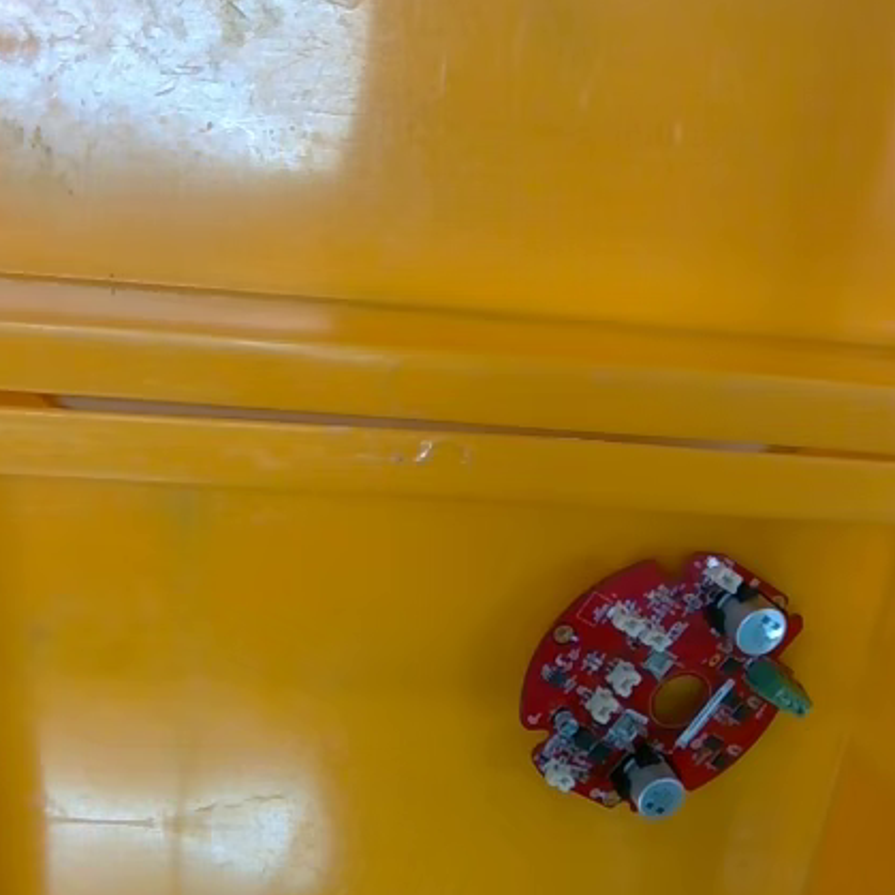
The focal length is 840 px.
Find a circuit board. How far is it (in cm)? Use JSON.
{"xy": [609, 676], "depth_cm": 25.9}
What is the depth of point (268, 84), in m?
0.212
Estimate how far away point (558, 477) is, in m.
0.185
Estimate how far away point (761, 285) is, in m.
0.234
